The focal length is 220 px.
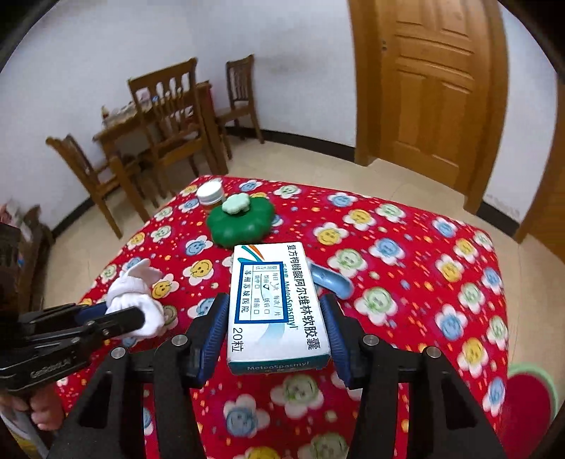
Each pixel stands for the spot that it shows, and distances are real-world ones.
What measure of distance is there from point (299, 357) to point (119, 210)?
213.5 cm

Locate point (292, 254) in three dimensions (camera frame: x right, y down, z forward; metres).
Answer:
(0.010, 0.008, 0.144)

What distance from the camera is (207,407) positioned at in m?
0.139

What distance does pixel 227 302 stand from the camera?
0.109m

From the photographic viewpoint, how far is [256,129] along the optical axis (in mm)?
1888

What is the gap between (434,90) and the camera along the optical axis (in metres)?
0.857

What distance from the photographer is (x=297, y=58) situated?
1.190m

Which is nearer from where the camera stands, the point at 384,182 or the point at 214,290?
the point at 214,290

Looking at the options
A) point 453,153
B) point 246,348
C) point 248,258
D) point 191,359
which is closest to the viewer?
point 191,359

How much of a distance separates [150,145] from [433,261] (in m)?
1.298

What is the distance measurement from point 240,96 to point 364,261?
2.128 meters

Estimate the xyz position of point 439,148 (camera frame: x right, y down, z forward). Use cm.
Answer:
(111.1, -64.5, 108.9)

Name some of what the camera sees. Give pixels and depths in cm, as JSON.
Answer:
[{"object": "medicine box", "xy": [277, 307], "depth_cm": 10.9}]

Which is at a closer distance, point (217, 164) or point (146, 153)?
point (146, 153)

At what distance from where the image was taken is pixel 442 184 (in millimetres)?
1216

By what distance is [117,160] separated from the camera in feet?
3.103

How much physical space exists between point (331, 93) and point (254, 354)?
1.639 meters

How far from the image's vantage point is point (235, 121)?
205.9 cm
